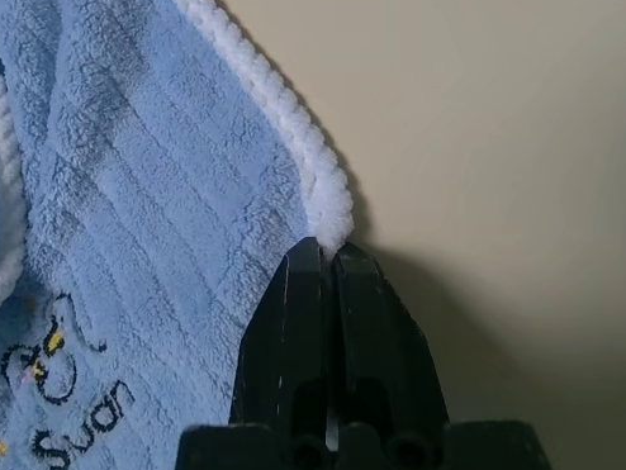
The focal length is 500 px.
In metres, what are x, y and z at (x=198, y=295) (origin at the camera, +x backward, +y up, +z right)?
(-0.123, -0.015, -0.029)

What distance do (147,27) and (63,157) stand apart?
0.043 metres

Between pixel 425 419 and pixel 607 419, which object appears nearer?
pixel 425 419

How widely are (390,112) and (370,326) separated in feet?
0.180

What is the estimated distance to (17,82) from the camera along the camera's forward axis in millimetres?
135

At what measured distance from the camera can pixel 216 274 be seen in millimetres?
122

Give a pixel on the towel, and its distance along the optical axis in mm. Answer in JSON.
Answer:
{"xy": [330, 208], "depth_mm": 116}

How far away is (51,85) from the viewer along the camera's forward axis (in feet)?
0.440

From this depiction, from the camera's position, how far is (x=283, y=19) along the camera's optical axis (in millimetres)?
128

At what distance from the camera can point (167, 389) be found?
12.7 cm

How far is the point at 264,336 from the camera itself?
9.1 cm

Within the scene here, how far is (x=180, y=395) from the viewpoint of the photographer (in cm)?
12.6

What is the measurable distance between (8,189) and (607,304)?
0.504 feet

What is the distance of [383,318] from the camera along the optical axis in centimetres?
9.2

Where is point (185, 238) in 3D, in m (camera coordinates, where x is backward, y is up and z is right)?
(-0.125, -0.001, -0.032)

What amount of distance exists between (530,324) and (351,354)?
4.9 cm
